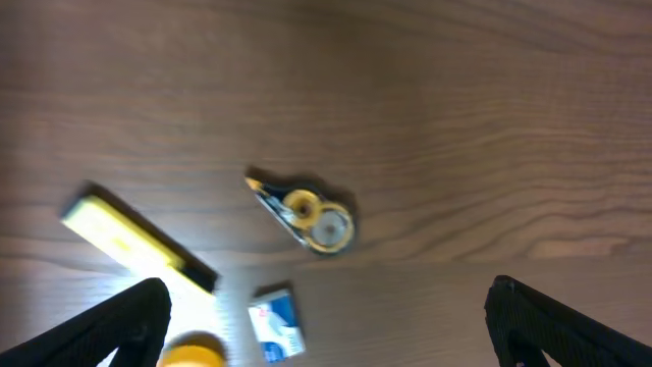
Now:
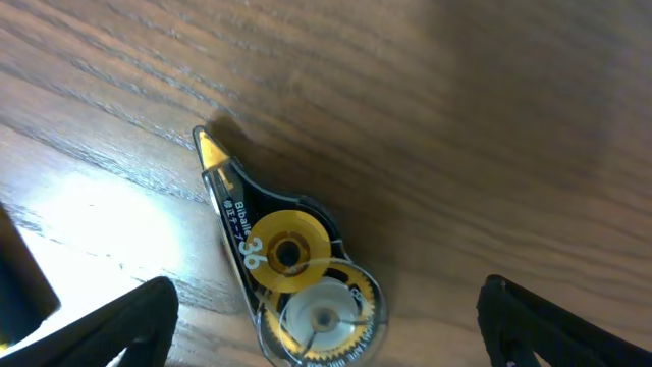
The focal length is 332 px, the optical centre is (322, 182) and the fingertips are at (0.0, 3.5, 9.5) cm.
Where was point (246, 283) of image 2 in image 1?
[291, 228]
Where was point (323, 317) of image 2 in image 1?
[330, 229]
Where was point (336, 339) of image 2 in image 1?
[339, 236]
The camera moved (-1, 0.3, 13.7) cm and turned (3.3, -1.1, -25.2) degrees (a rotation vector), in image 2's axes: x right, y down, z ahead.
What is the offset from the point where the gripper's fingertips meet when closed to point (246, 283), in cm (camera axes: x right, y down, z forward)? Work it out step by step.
Same point in image 1: (291, 228)
Lens distortion: small
Corrected for the turn = (291, 228) rotated by (-3.3, 1.1, 25.2) degrees = (276, 231)
Disparity in y = 231 - 283 = -52 px
Pixels from centre = 231 - 182 = 49 px
Depth = (focal length * move down - pixels from centre * move ahead) / disparity = (332 * 0.3 - 49 * 13.7) / (-52) = (99.6 - 671.3) / (-52) = -571.7 / (-52) = 11.0 cm
Right of the camera = (x - centre x) * depth / focal length = (246 - 322) * 11.0 / 332 = -2.5 cm
Down from the camera = (y - centre y) * depth / focal length = (283 - 182) * 11.0 / 332 = 3.3 cm
From the fingertips = (right, down, depth) - fingertips = (-2.5, 3.3, 11.0) - (0.0, 3.5, 9.5) = (-2.5, -0.2, 1.5) cm
Between the fingers? maybe
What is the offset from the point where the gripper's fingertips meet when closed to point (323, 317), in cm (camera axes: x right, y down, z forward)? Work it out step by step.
Same point in image 1: (330, 229)
Lens distortion: small
Corrected for the turn = (330, 229) rotated by (-3.3, 1.1, 25.2) degrees = (311, 248)
Disparity in y = 248 - 317 = -69 px
Pixels from centre = 248 - 182 = 66 px
Depth = (focal length * move down - pixels from centre * move ahead) / disparity = (332 * 0.3 - 66 * 13.7) / (-69) = (99.6 - 904.2) / (-69) = -804.6 / (-69) = 11.7 cm
Right of the camera = (x - centre x) * depth / focal length = (323 - 322) * 11.7 / 332 = 0.0 cm
Down from the camera = (y - centre y) * depth / focal length = (317 - 182) * 11.7 / 332 = 4.8 cm
From the fingertips = (right, down, depth) - fingertips = (0.0, 4.8, 11.7) - (0.0, 3.5, 9.5) = (0.0, 1.3, 2.2) cm
Between the fingers? no
